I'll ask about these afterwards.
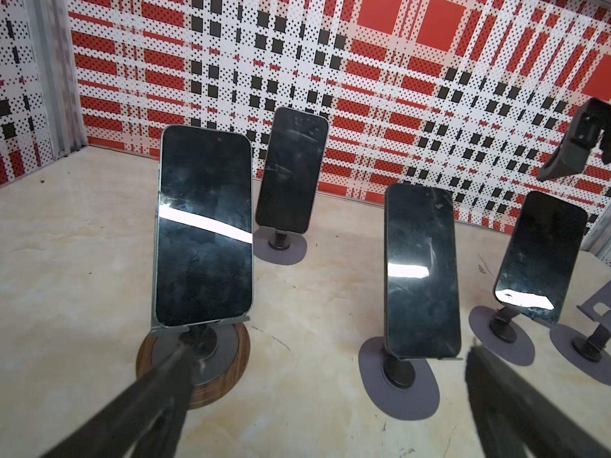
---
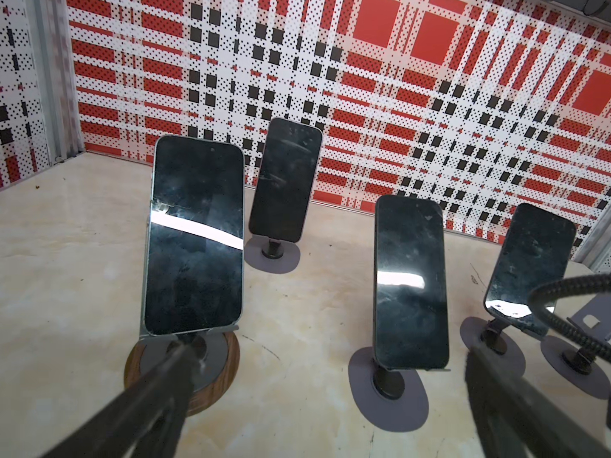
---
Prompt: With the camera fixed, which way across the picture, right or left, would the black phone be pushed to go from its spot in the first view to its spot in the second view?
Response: left

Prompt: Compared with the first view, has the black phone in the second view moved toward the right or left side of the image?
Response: left

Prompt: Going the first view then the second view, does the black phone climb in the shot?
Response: yes

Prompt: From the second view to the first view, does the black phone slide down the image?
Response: yes

